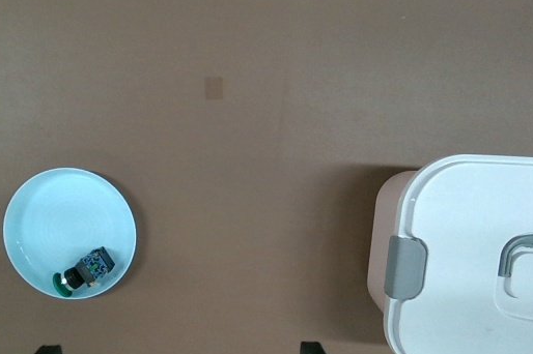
**Please report the distance between the fingertips and the light blue plate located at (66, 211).
A. 24.7cm B. 44.5cm**
B.

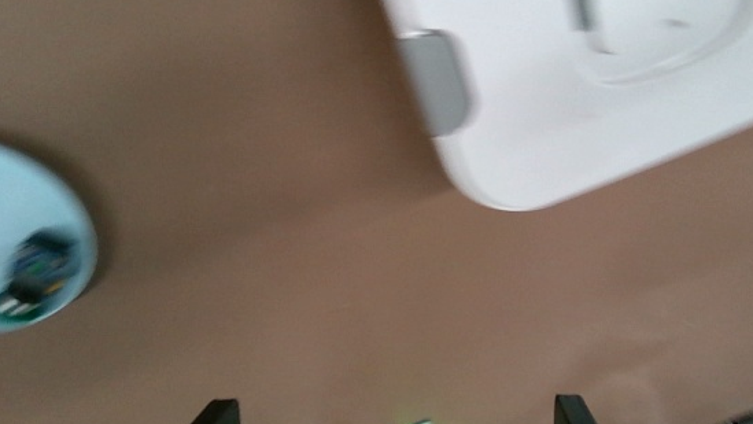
**Please report the distance between the fingertips and the light blue plate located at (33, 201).
A. 23.2cm B. 44.6cm**
B.

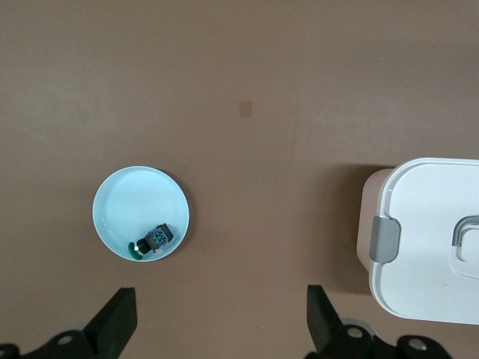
**Please report the distance between the fingertips and the light blue plate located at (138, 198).
A. 44.1cm B. 21.8cm**
A.

